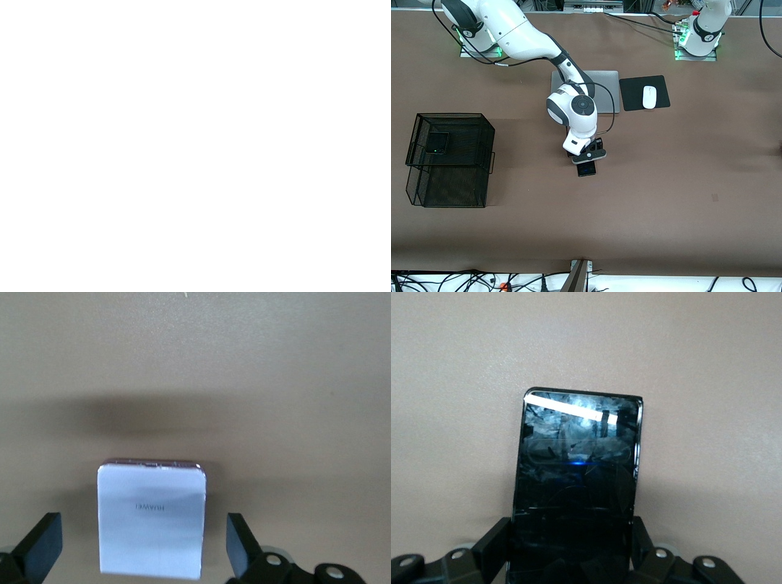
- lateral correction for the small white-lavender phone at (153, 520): Right: 4 millimetres
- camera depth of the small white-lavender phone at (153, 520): 192 millimetres
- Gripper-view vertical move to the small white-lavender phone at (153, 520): Down
